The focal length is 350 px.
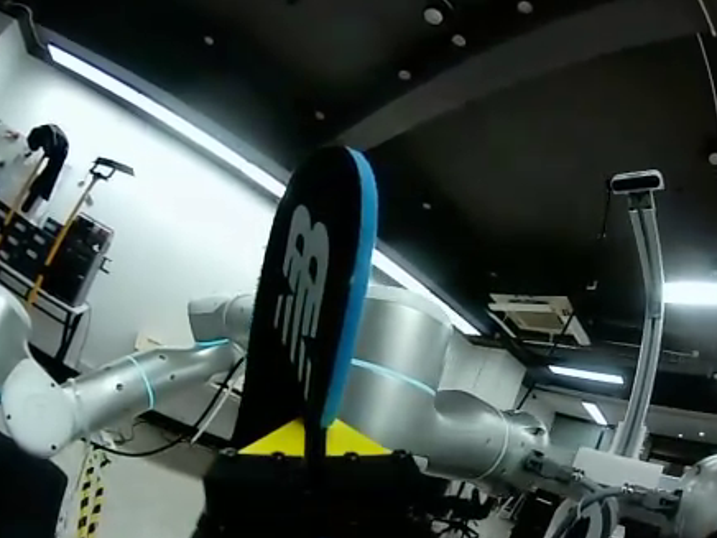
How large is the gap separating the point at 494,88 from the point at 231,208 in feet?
8.069

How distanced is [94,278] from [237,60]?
7.652 feet

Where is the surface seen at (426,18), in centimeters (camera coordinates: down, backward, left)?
(-149.8, -165.4, -45.7)

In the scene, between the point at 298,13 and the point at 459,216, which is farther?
the point at 459,216

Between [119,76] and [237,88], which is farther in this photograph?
[237,88]

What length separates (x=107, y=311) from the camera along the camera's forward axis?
2352 mm

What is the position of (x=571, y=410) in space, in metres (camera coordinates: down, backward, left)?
(2.505, -5.180, -4.069)

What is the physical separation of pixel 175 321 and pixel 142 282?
45.9cm

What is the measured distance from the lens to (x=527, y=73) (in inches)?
57.55

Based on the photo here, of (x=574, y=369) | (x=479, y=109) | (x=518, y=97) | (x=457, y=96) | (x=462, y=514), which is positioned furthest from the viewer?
(x=574, y=369)

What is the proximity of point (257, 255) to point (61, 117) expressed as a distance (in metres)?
2.462

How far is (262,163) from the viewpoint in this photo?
9.355ft

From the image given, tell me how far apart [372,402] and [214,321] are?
1.174 ft

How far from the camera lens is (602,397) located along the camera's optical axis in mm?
4348

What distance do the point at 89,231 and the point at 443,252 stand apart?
361.6 cm

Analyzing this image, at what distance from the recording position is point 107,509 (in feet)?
3.569

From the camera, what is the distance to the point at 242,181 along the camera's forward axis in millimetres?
3155

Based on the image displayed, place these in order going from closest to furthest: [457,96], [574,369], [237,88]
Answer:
[457,96] < [237,88] < [574,369]

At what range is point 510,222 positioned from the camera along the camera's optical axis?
322.3 centimetres

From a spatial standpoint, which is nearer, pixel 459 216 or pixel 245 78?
pixel 245 78

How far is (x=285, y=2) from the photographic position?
77.05 inches

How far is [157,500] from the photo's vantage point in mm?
1455

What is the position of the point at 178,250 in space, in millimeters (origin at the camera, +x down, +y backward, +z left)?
(-179, -2755, 1573)
